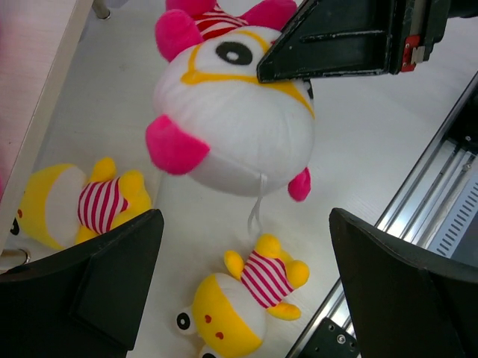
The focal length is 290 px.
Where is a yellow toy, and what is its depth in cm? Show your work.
Position in the image: (226, 313)
Endpoints: (198, 333), (295, 260)
Apparent size = √((295 - 198)² + (333 - 260)²) = 121 px
Actual size ≈ 17.4 cm
Distance from the camera = focal length · actual size / apparent size = 290 · 17.4 / 121 = 41.7 cm
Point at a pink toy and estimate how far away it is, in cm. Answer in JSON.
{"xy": [190, 22], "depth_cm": 19.6}
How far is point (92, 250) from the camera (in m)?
0.092
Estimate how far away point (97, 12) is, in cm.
54.7
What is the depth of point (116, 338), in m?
0.098
